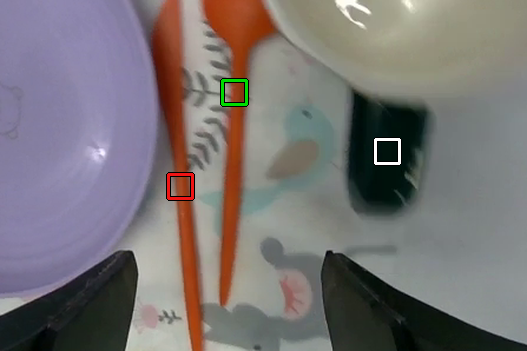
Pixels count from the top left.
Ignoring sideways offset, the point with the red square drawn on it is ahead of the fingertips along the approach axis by three inches.
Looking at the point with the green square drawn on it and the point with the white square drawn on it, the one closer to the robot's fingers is the point with the white square drawn on it.
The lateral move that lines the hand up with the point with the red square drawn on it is one inch left.
